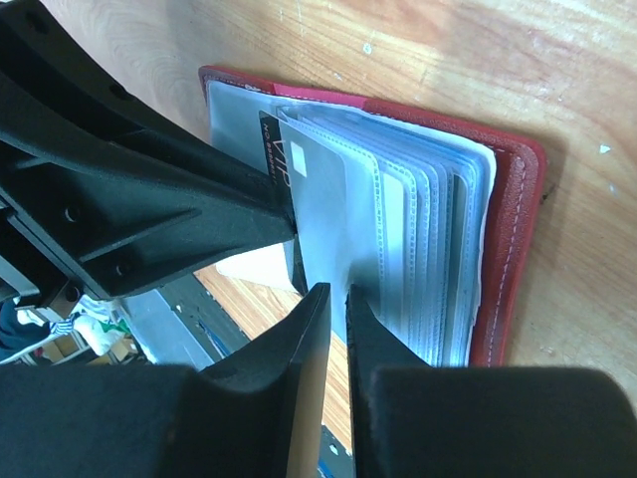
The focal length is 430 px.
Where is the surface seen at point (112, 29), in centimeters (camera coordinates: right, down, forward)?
(-12.3, -12.6, 26.6)

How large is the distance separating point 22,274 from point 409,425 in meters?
0.176

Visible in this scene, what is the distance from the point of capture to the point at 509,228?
0.343 ft

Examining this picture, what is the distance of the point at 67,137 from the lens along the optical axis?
143 millimetres

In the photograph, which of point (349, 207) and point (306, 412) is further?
point (349, 207)

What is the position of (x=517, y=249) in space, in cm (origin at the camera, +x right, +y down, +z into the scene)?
(5.1, 0.3, 10.6)

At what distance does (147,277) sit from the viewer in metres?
0.182

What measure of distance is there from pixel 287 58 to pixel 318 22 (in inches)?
0.88

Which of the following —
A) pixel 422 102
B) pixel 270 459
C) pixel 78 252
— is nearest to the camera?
pixel 270 459

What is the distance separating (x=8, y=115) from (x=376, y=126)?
11.0 centimetres

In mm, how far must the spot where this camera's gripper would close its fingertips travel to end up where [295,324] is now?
47

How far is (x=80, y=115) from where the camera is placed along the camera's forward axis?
159mm

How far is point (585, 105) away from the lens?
84mm

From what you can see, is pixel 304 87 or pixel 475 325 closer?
pixel 475 325

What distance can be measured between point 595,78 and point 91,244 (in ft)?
0.560

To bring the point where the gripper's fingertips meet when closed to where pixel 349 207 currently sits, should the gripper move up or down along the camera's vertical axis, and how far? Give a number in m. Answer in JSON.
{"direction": "up", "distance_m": 0.028}

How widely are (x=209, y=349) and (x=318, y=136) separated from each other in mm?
357

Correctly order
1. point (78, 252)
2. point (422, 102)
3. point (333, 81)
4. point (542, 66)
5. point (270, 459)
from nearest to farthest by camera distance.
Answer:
point (270, 459) → point (542, 66) → point (422, 102) → point (333, 81) → point (78, 252)

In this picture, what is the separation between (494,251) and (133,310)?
72.7cm

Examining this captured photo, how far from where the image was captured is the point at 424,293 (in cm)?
12.2

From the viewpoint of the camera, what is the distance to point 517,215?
0.102m

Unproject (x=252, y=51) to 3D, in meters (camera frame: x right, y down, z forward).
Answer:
(-0.025, -0.072, 0.166)

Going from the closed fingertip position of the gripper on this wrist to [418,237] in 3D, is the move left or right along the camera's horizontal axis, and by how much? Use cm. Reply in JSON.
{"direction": "right", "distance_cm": 2.1}

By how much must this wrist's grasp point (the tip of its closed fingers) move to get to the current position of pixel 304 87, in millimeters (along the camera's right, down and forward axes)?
(-11, -72, 0)

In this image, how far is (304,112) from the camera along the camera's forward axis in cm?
14.5

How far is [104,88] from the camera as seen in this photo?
6.45 inches

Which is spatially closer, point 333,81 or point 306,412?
point 306,412
